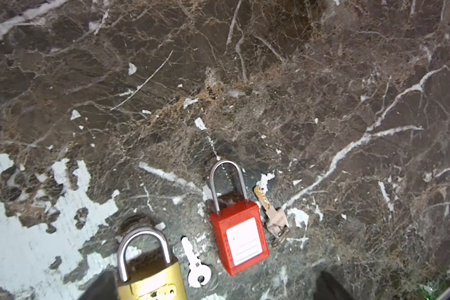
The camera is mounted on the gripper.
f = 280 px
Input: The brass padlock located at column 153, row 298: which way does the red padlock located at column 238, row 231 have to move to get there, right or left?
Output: left
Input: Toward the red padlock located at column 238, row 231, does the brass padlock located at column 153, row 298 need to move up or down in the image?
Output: up
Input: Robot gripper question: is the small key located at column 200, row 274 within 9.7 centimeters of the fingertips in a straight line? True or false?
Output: false
